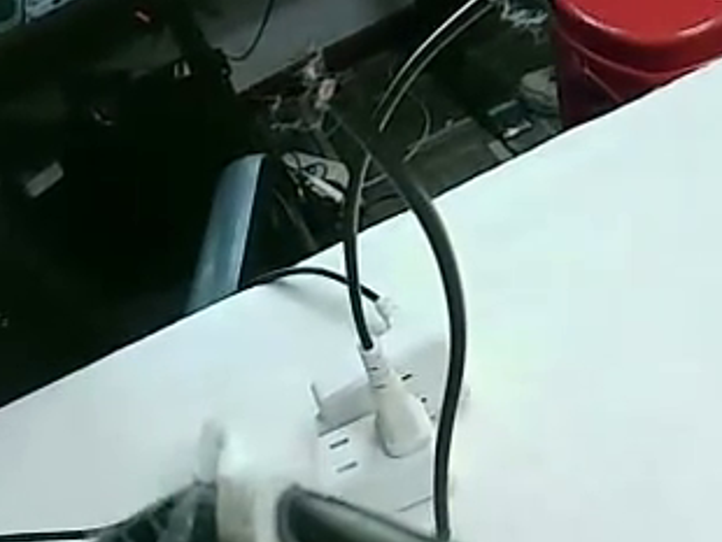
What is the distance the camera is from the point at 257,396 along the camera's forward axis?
1.337 ft

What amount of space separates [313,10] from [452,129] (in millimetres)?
342

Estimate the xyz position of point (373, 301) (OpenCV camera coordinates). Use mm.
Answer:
(5, 12, 420)

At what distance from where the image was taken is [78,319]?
1.799ft

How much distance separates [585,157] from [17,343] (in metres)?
0.300

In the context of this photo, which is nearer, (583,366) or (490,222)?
(583,366)

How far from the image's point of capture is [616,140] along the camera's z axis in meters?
0.443

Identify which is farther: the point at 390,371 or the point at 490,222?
the point at 490,222

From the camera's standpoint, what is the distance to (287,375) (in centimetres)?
40.9

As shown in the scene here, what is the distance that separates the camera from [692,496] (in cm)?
30.2

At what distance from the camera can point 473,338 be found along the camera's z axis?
387mm

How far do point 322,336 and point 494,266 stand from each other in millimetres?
73

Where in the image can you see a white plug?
(250,503)

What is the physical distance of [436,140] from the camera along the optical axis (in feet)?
5.092

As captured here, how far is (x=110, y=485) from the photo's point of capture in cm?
40.0

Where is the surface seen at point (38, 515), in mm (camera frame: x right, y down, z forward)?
(-127, 96, 402)

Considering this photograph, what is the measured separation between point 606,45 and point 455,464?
0.782 metres
